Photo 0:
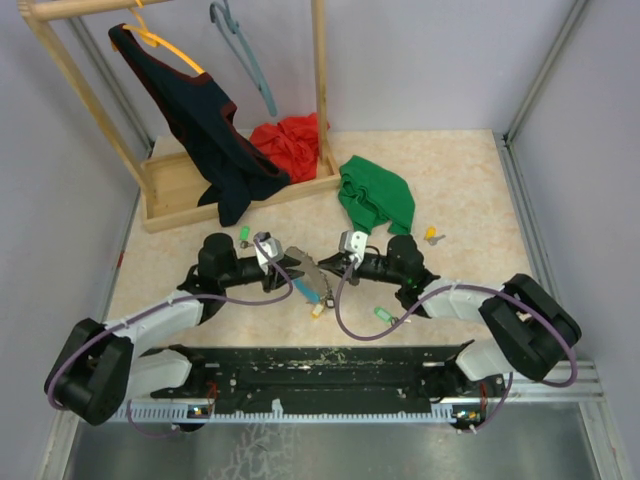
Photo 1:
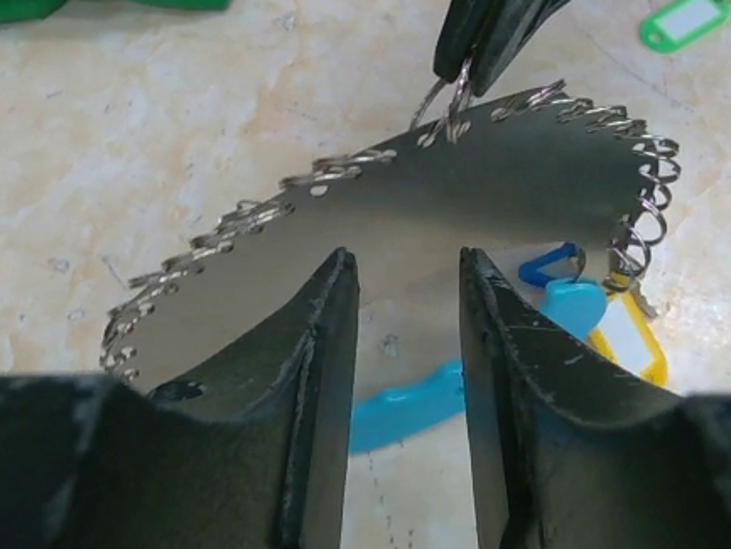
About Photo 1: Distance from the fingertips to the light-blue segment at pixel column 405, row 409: 10.0 cm.
